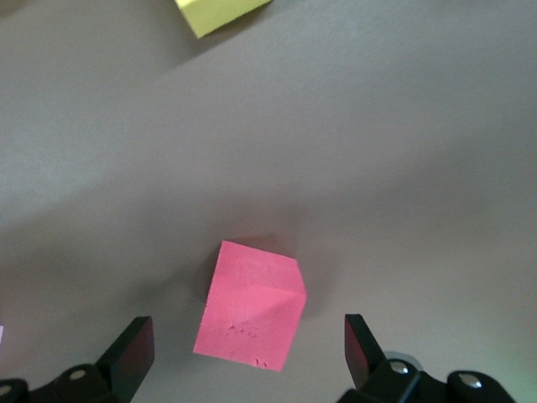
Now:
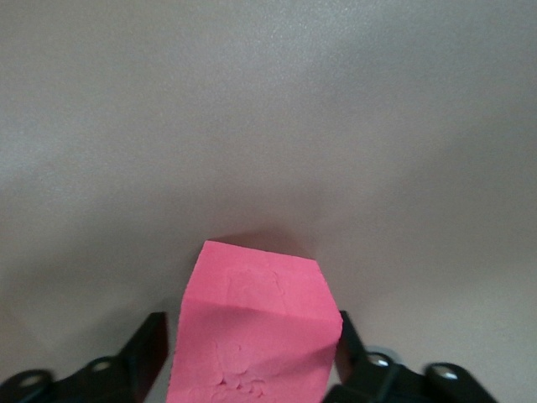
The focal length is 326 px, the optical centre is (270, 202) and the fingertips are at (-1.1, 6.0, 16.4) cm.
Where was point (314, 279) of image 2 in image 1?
[292, 270]
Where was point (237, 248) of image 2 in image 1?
[244, 247]
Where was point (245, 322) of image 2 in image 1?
[249, 292]
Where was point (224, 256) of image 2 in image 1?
[236, 251]
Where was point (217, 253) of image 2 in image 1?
[232, 249]
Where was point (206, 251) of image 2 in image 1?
[224, 247]
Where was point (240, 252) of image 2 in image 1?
[246, 250]
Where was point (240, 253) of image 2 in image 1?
[246, 250]
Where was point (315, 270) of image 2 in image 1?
[294, 265]
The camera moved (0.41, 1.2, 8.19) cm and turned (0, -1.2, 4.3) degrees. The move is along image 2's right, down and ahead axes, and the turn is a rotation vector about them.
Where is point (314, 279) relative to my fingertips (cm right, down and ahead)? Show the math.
In image 1: (292, 270)
Lens distortion: small, but there's too little parallax to triangulate reliably
Estimated depth ≈ 14.8 cm
Right of the camera = (x - centre x) · depth / focal length = (314 - 270) · 14.8 / 326 = 2.0 cm
Down from the camera = (y - centre y) · depth / focal length = (279 - 202) · 14.8 / 326 = 3.5 cm
Offset = (right, down, depth) - fingertips = (2.0, 3.5, 14.8) - (-1.1, 6.0, 16.4) = (3.1, -2.5, -1.6) cm
Would closing now pinch that exact spot? no
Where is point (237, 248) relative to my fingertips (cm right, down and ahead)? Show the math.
In image 1: (244, 247)
Lens distortion: small
Corrected for the turn = (244, 247) rotated by (0, 1.2, -4.3) degrees = (254, 249)
Disparity in x = 254 - 237 = 17 px
Pixels from centre = 254 - 270 = -16 px
Depth = (focal length · move right - pixels from centre · move ahead) / disparity = (326 · 0.41 - (-16) · 8.19) / 17 = (133.66 - (-131.04)) / 17 = 264.7 / 17 = 15.6 cm
Right of the camera = (x - centre x) · depth / focal length = (237 - 270) · 15.6 / 326 = -1.6 cm
Down from the camera = (y - centre y) · depth / focal length = (248 - 202) · 15.6 / 326 = 2.2 cm
Offset = (right, down, depth) - fingertips = (-1.6, 2.2, 15.6) - (-1.1, 6.0, 16.4) = (-0.5, -3.8, -0.8) cm
Would closing now pinch that exact spot? no
